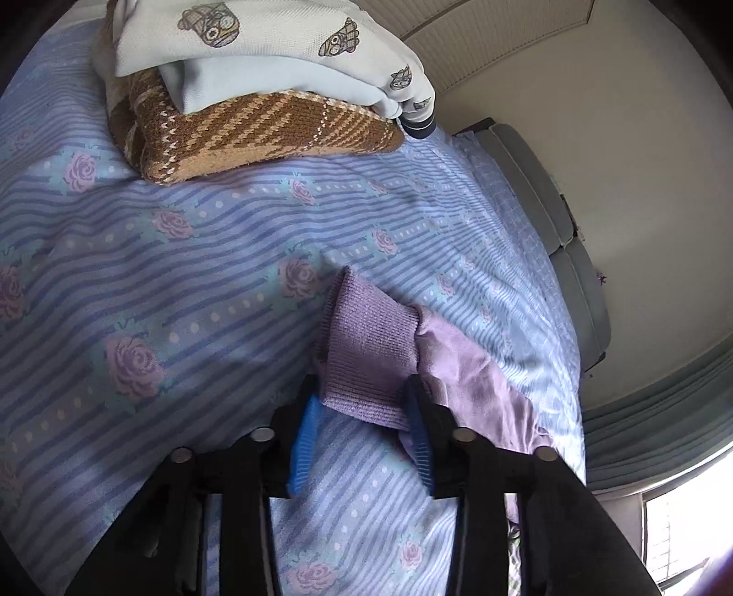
Query: Between the surface at x=574, y=245 and the surface at x=199, y=444, what's closest to the camera?
(A) the surface at x=199, y=444
(B) the surface at x=574, y=245
Result: A
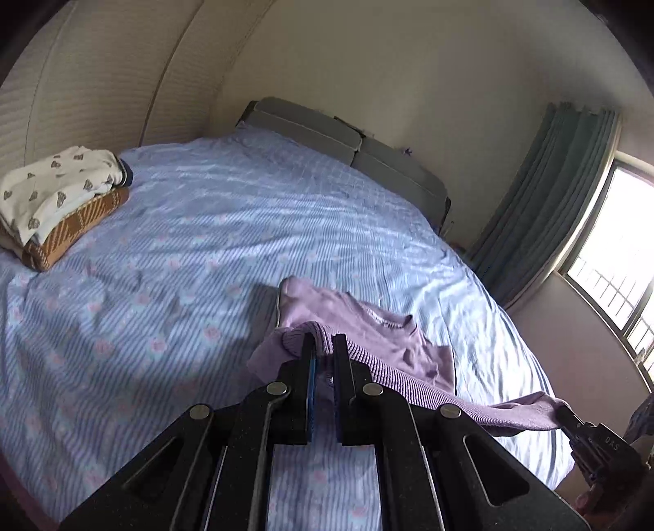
Query: Between the surface at x=356, y=473 and the surface at x=347, y=420, what's closest to the camera?
(A) the surface at x=356, y=473
(B) the surface at x=347, y=420
Result: B
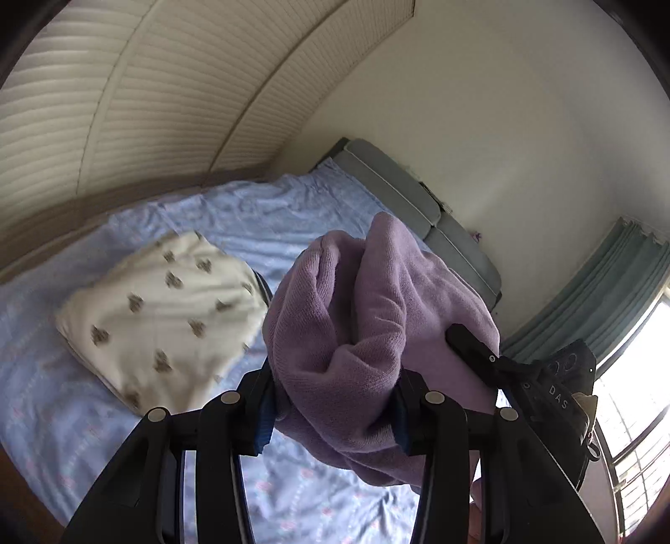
Query: Between the surface at x=254, y=407 and the surface at x=432, y=127, what's closest to the camera?
(A) the surface at x=254, y=407
(B) the surface at x=432, y=127
Result: A
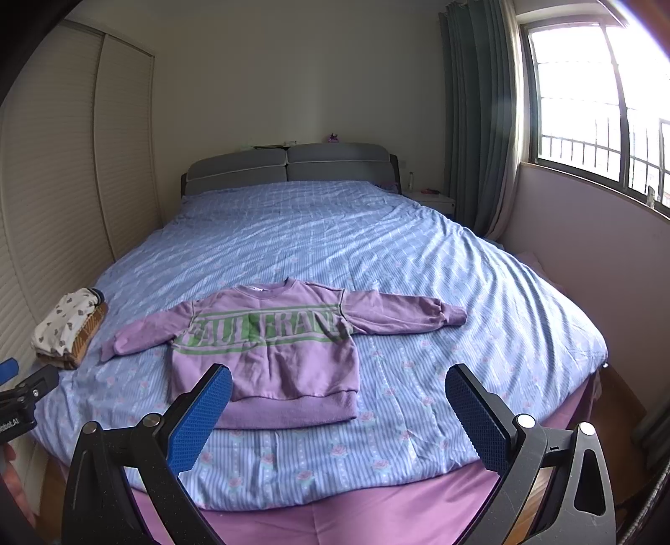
Query: Between the surface at x=228, y=154 and the surface at x=257, y=203, what's closest to the camera?
(A) the surface at x=257, y=203
(B) the surface at x=228, y=154
Result: A
